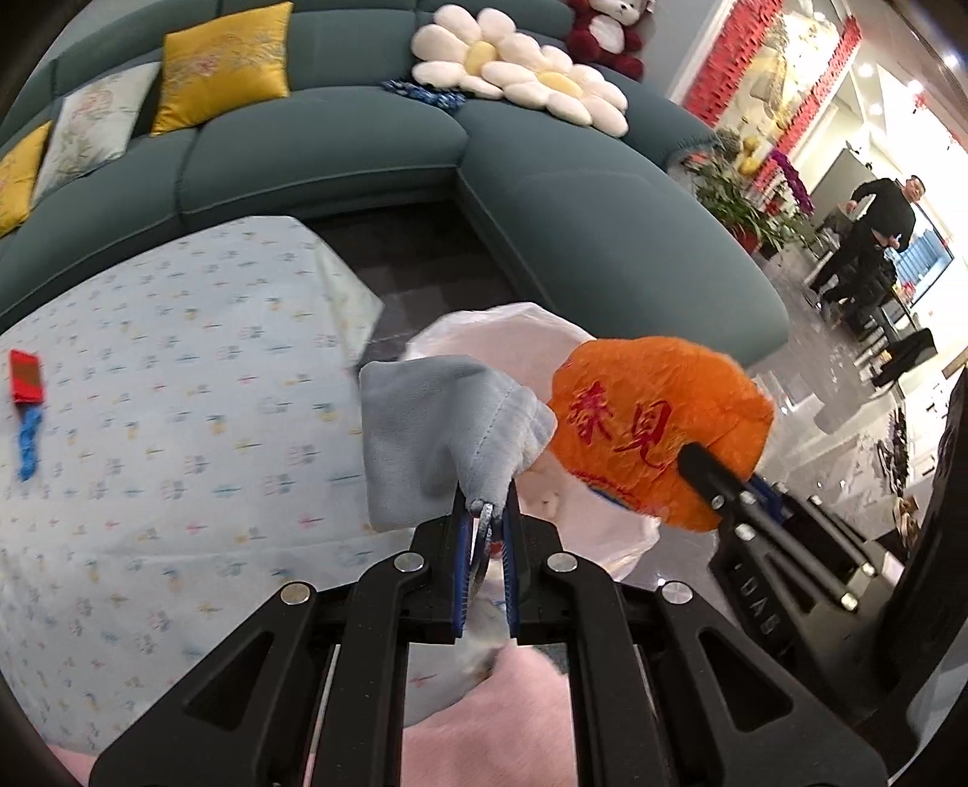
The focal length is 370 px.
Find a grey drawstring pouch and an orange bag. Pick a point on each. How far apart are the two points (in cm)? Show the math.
Grey drawstring pouch: at (436, 430), depth ≈ 13.3 cm
Orange bag: at (654, 424), depth ≈ 16.7 cm
Gap in the image plane ≈ 9.9 cm
Depth gap = 16.7 − 13.3 = 3.4 cm
Straight-line distance = √(gap in the image plane² + depth gap²) = √(9.9² + 3.4²) = 10.5 cm
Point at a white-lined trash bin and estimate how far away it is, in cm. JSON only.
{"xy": [484, 324], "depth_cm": 32.1}
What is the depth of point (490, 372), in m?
0.14
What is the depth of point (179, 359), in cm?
25.9
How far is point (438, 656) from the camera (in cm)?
20.7
